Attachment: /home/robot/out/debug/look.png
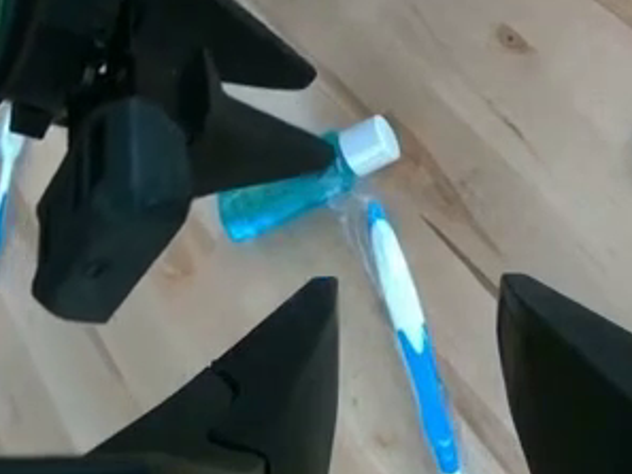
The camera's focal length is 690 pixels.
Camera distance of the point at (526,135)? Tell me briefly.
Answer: That's 290 mm.
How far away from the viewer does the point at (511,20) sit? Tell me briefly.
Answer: Maybe 301 mm.
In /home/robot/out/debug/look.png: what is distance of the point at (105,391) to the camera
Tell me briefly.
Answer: 381 mm from the camera.
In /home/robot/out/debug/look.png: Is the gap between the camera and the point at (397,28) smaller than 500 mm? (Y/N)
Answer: Y
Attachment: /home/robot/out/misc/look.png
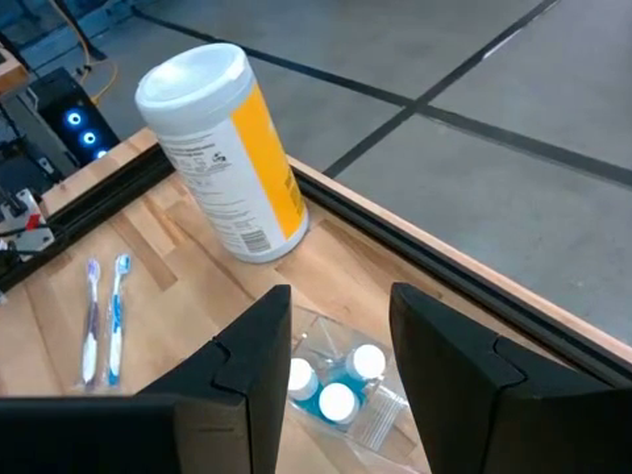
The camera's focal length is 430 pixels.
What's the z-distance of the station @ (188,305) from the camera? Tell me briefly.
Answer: The depth is 480 mm.
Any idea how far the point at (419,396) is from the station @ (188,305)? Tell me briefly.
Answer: Best guess: 423 mm.
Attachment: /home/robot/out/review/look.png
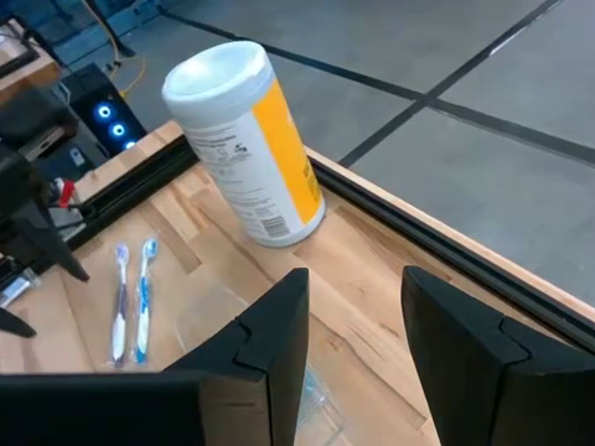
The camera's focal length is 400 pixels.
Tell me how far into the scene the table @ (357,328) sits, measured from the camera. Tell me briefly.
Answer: 394 mm, roughly.
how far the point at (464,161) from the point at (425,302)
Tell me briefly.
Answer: It's about 1696 mm.
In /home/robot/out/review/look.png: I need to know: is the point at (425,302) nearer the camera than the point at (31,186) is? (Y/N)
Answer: Y
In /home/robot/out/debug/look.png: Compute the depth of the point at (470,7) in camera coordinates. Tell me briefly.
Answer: I'd estimate 311 mm.
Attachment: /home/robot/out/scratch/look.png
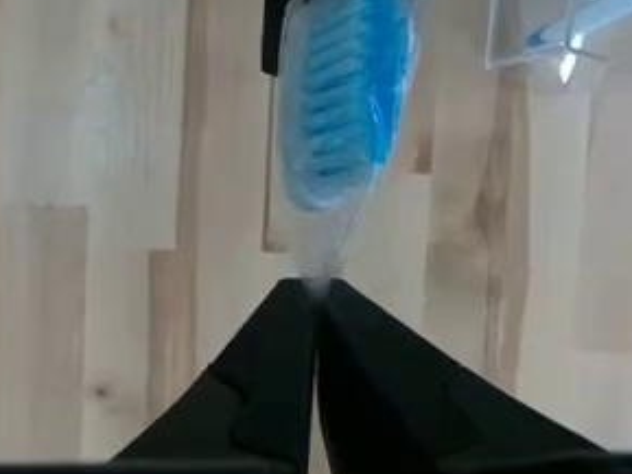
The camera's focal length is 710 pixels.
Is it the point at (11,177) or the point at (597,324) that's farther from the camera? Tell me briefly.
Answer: the point at (597,324)
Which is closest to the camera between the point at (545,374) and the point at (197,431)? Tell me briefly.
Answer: Should be the point at (197,431).
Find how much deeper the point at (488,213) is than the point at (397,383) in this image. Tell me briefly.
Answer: Approximately 313 mm.
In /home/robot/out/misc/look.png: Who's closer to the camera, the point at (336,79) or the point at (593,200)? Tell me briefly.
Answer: The point at (593,200), it seems.
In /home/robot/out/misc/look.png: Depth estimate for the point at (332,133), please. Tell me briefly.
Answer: Approximately 2074 mm.
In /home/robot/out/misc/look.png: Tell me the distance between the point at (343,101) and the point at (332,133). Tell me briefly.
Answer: 263 mm
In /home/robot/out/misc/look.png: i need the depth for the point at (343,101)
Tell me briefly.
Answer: About 2227 mm.
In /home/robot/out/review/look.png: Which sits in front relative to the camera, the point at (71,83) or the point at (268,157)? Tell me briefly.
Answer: The point at (268,157).
